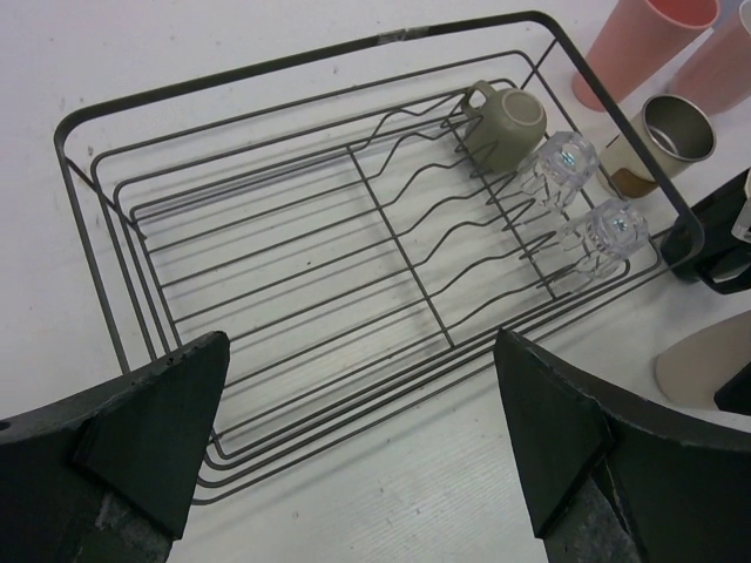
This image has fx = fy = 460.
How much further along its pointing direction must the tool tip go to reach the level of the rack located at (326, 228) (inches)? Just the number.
9.0

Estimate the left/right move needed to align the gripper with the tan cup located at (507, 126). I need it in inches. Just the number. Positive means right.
4.7

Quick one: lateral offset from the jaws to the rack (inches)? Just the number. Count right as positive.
-1.6

